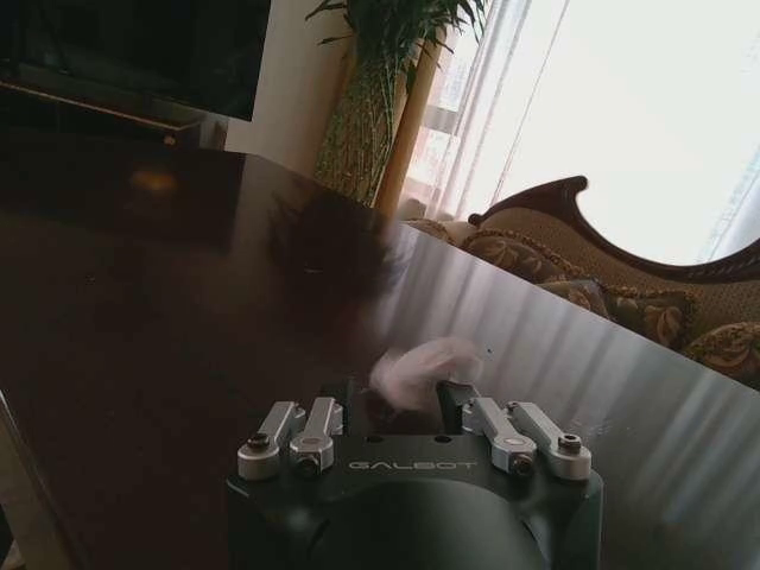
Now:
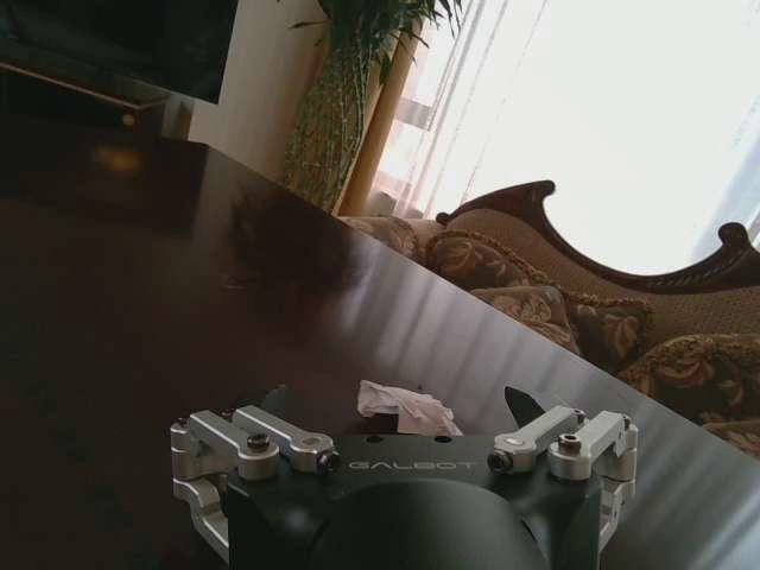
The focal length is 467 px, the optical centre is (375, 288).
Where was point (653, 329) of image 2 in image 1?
[697, 319]
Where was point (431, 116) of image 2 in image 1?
[458, 121]
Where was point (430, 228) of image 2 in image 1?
[463, 229]
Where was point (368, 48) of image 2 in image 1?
[394, 58]
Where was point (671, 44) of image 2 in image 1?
[701, 32]
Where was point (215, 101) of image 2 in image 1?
[249, 119]
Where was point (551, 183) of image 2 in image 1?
[584, 179]
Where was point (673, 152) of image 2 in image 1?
[709, 141]
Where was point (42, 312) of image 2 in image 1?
[163, 293]
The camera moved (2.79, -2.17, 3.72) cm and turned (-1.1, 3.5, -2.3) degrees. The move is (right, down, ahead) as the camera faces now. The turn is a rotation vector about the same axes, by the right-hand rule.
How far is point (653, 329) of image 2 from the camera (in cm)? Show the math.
Same point in image 1: (697, 319)
Lens distortion: small
With the camera's turn undone = (697, 319) rotated by (1.1, -3.5, 2.3) degrees = (655, 321)
Parallax in y = 321 - 329 = -8 px, too small to triangulate
Depth by eye ~ 127.8 cm
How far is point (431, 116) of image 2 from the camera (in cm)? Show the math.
Same point in image 1: (458, 121)
Lens distortion: small
With the camera's turn undone = (458, 121) rotated by (1.1, -3.5, 2.3) degrees = (436, 115)
Parallax in x = 436 - 431 = 5 px, too small to triangulate
Depth by eye ~ 247.4 cm
